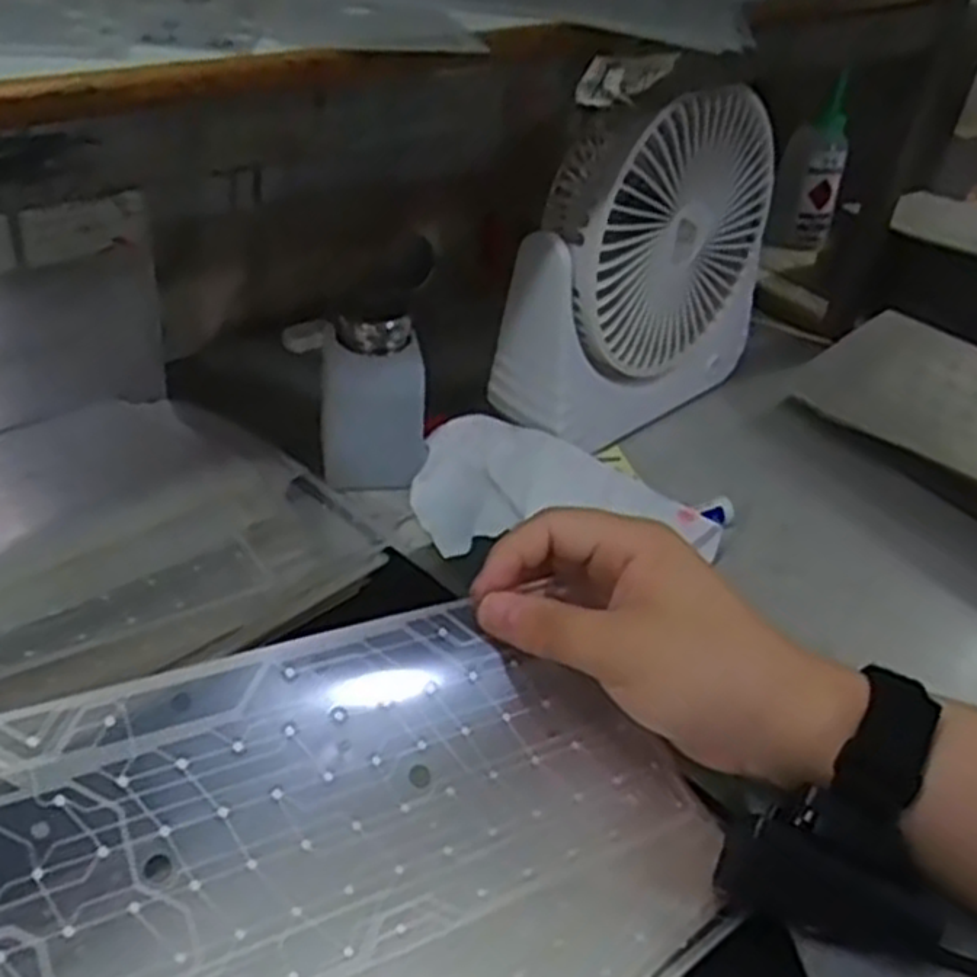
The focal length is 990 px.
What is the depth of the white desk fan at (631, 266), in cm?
57.8
